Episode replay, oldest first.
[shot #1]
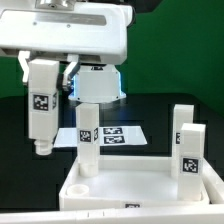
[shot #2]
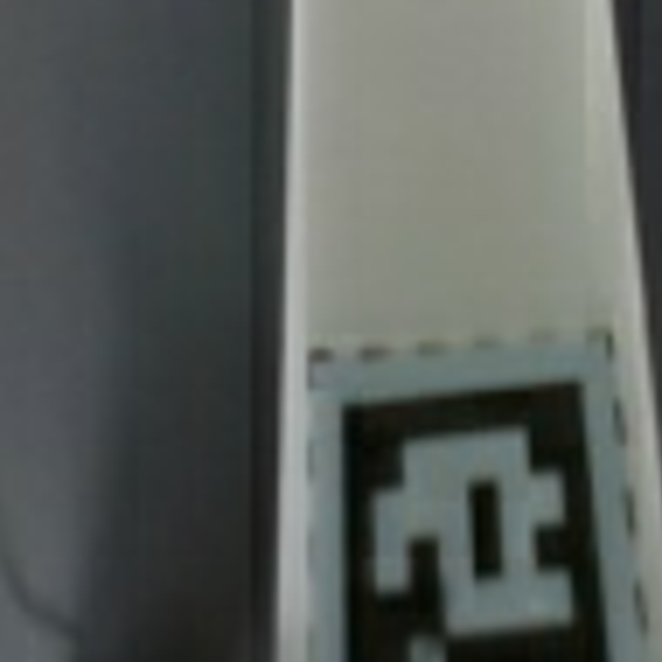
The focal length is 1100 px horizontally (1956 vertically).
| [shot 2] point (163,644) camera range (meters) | 0.462 |
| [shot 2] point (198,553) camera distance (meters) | 0.426 |
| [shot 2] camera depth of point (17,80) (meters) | 0.320 |
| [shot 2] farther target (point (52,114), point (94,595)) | point (94,595) |
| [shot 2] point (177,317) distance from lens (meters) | 0.360 |
